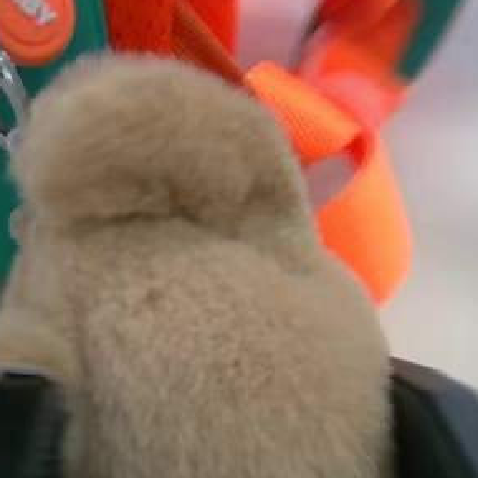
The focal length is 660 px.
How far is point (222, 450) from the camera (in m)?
0.074
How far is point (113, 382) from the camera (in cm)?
7.9
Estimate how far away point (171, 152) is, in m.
0.084
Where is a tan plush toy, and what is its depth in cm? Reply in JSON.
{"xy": [210, 344], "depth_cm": 7.8}
